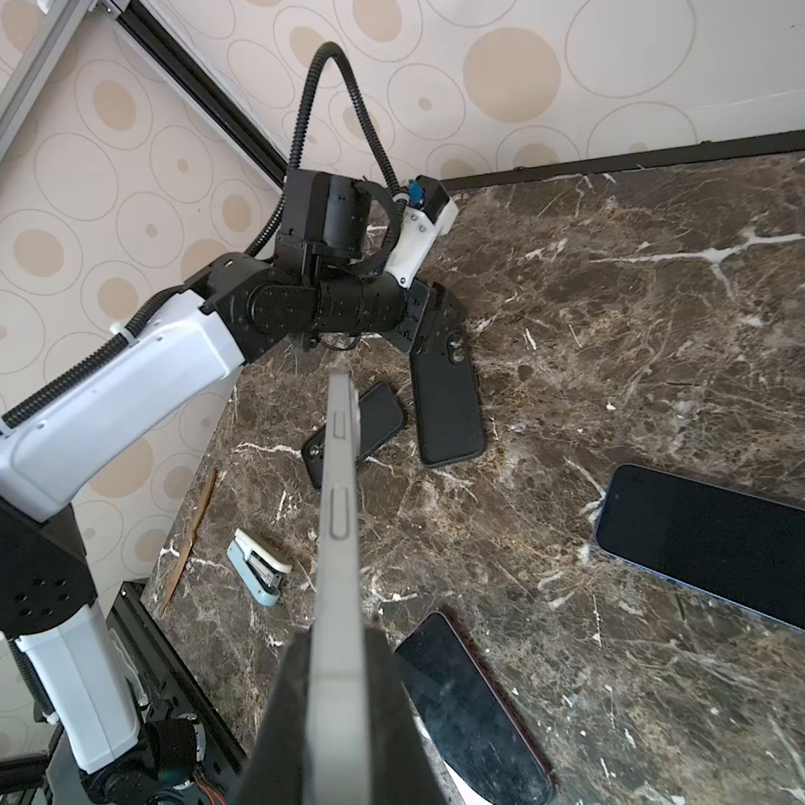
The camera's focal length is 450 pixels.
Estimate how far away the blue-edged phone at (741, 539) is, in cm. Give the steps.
True span ≈ 7.1 cm
Edge pixels: (720, 598), (757, 496)
Apparent span = sqrt((757 - 720)^2 + (598 - 496)^2) = 109 px
Depth = focal length * true span / apparent span = 450 * 7.1 / 109 = 29.3 cm
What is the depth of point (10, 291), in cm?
59.6
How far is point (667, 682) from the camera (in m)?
0.31
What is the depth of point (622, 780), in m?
0.31
